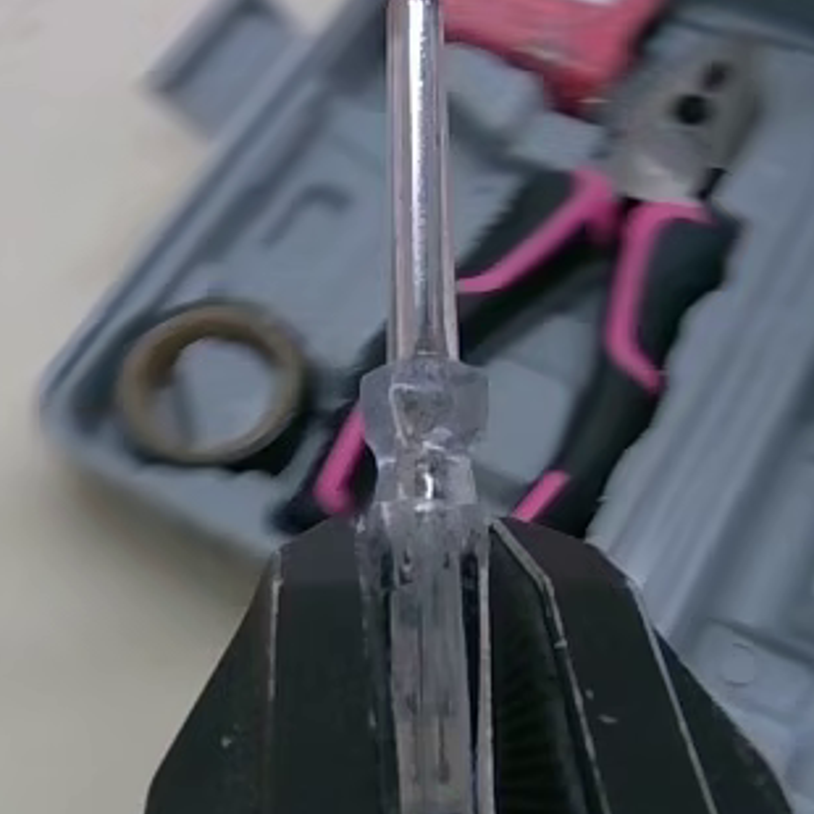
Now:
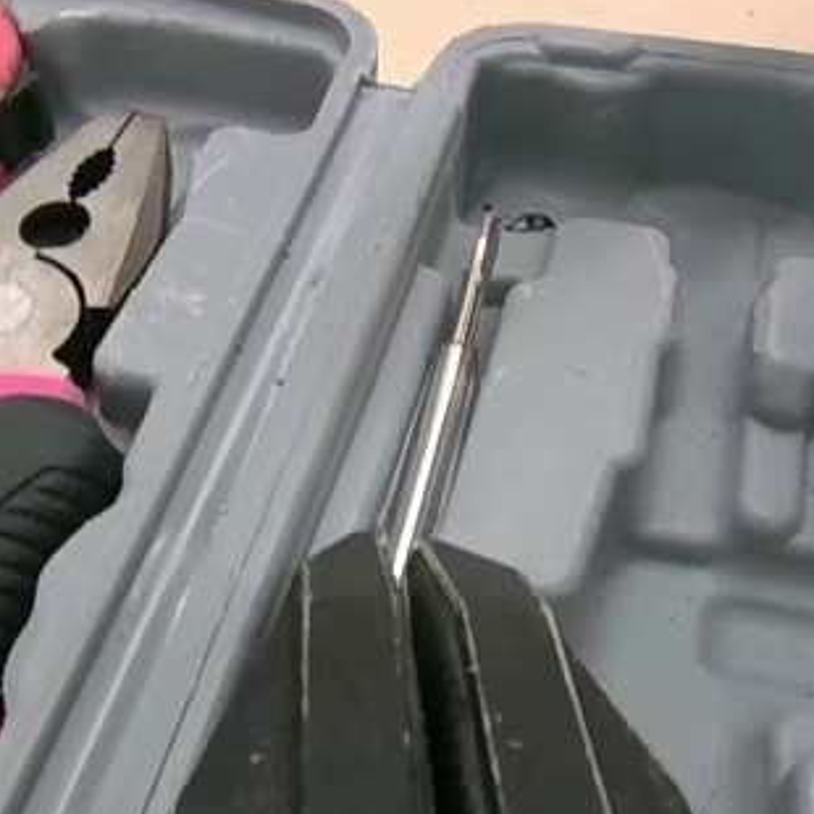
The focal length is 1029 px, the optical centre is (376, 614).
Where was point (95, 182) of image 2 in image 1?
[714, 82]
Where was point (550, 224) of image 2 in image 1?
out of view
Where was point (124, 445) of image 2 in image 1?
[718, 253]
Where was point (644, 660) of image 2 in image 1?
out of view
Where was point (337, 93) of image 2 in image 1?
out of view
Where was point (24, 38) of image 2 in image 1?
out of view
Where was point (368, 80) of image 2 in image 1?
out of view
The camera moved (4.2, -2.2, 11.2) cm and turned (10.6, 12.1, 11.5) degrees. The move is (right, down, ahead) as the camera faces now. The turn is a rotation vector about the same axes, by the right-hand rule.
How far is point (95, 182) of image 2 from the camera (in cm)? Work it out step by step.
Match in image 1: (714, 82)
Lens distortion: too large to triangulate
Depth by eye ≈ 13.7 cm
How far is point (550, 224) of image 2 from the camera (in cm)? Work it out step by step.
Match in image 1: out of view, so can't triangulate
Depth by eye ≈ 14.6 cm
